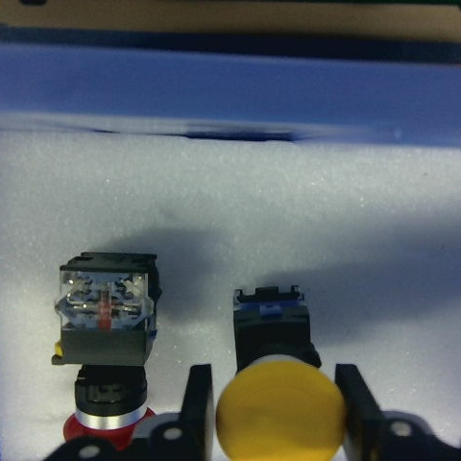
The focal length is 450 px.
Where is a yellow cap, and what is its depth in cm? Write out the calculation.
Position in the image: (280, 410)
Endpoints: (217, 411), (345, 411)
Apparent span = 345 - 217 = 128 px
Physical span ≈ 3.8 cm
Depth = focal length · physical span / apparent span = 450 · 3.8 / 128 = 13.4 cm
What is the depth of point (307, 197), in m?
0.194
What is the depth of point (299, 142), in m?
0.191
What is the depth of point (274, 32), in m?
0.207
